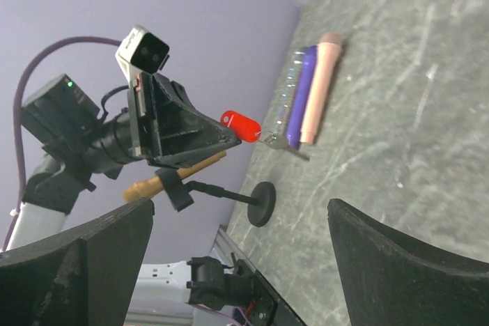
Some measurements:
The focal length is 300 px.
<question>Please estimate the fingertips' distance from the tag seen at (241, 125). No need to be exact. Spell it out.</question>
<answer>Sixteen centimetres</answer>
